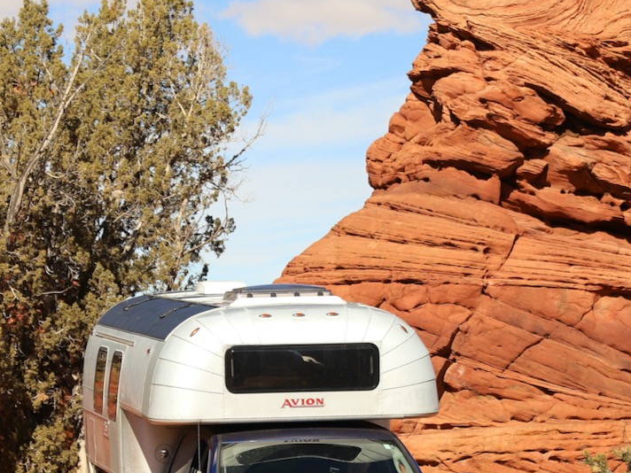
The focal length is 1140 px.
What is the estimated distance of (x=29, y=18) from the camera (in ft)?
69.9

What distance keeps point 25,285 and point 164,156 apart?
10.7 ft

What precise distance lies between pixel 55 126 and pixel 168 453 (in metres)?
9.90

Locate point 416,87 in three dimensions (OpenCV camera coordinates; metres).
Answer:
(2.02, -2.99, 23.17)

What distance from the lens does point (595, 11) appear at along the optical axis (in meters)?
22.2

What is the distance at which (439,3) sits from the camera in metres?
22.3

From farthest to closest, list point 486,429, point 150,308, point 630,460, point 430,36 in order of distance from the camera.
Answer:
point 430,36, point 486,429, point 150,308, point 630,460

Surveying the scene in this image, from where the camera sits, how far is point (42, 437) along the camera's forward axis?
1870 centimetres

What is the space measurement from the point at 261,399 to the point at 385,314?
1.57 metres

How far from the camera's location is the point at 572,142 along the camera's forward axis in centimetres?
2156

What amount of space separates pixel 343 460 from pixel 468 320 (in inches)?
414

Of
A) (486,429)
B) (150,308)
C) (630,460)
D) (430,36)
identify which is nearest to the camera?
(630,460)

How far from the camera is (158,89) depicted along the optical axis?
2086cm

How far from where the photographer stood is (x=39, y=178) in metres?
19.6

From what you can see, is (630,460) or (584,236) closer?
(630,460)

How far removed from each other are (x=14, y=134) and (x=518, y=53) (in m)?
9.27

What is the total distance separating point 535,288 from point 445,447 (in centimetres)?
356

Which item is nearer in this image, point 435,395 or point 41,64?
point 435,395

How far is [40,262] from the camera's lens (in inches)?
744

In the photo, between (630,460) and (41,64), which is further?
(41,64)

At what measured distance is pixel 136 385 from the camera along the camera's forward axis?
430 inches

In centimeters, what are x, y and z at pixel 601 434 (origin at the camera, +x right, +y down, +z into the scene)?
(469, 325, 1855)

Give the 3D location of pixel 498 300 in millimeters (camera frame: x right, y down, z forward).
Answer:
(3230, 1136, 20104)
